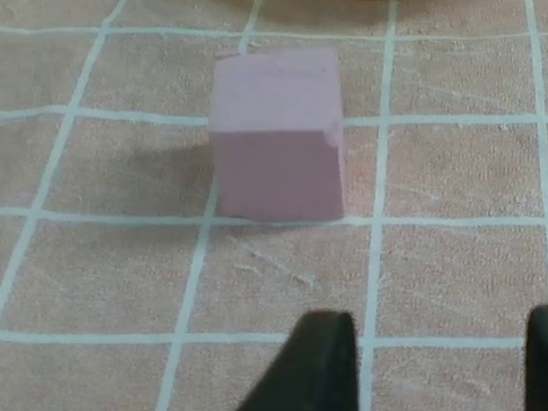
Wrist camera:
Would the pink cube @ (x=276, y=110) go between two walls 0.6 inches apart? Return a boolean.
False

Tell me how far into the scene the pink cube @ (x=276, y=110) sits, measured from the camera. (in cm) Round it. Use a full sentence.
The pink cube @ (x=276, y=110) has a depth from the camera of 27 centimetres.

